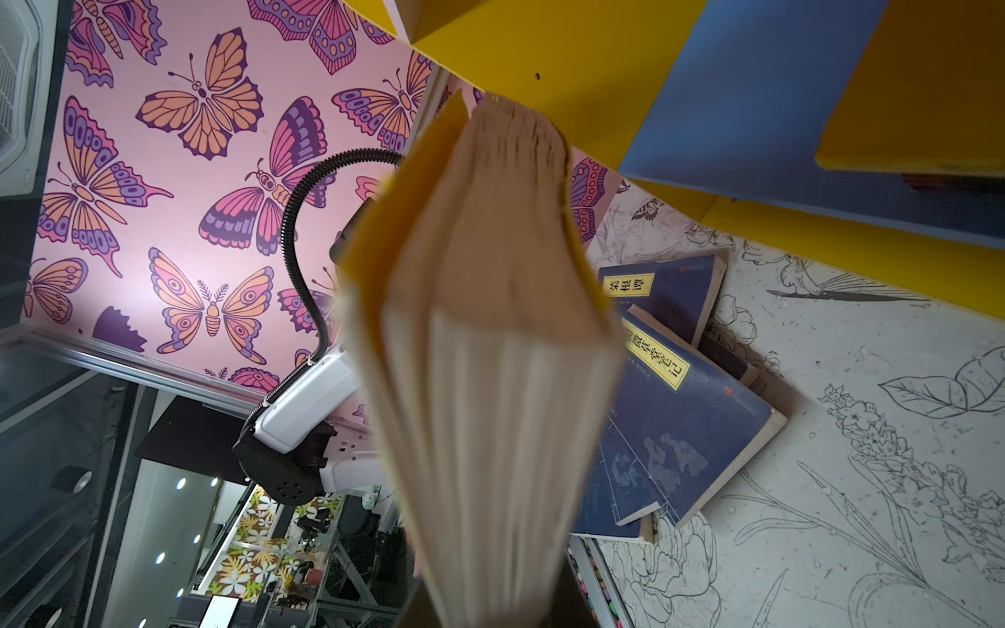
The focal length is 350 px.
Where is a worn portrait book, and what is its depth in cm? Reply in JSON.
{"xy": [692, 424], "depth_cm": 33.3}
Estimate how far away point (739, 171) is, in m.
0.249
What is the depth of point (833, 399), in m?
0.271
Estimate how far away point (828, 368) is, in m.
0.281
